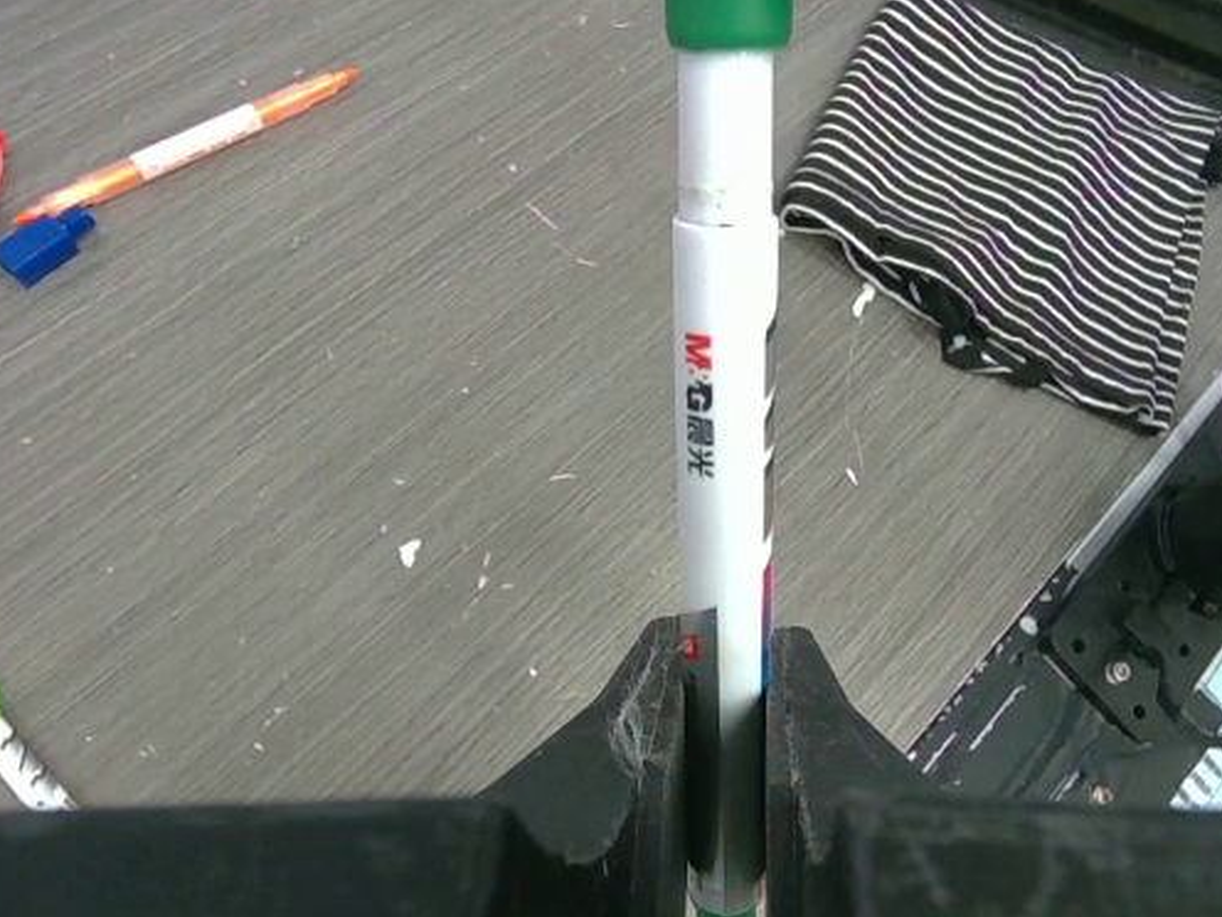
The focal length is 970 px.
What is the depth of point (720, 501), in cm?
10.2
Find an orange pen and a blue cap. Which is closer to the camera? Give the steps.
Orange pen: pixel (247, 119), depth ≈ 36.9 cm
Blue cap: pixel (40, 247), depth ≈ 33.1 cm
Comparison: 33.1 < 36.9
Closer: blue cap
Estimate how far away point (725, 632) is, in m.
0.109
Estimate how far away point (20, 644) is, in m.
0.310
